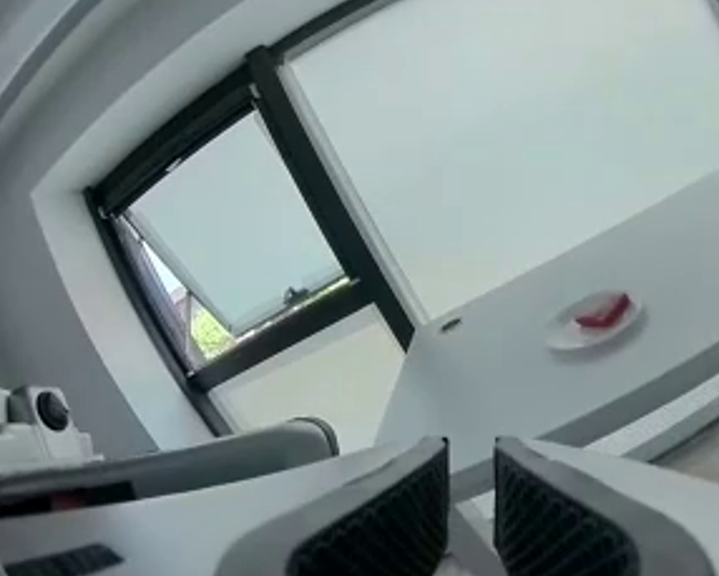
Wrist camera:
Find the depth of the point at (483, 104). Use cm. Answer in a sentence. I'd estimate 109 centimeters.
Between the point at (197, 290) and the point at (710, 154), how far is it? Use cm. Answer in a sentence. I'd say 212 centimeters.
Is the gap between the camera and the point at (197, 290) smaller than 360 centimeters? yes
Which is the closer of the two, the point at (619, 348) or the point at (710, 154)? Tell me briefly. The point at (619, 348), I think.
